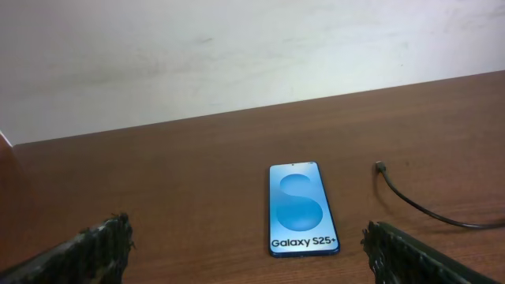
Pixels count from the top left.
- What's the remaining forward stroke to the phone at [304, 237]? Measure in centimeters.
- Something like 13.9 cm.
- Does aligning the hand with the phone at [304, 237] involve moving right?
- yes
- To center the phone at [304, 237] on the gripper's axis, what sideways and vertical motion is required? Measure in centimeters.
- It's 5.7 cm right and 14.8 cm down.
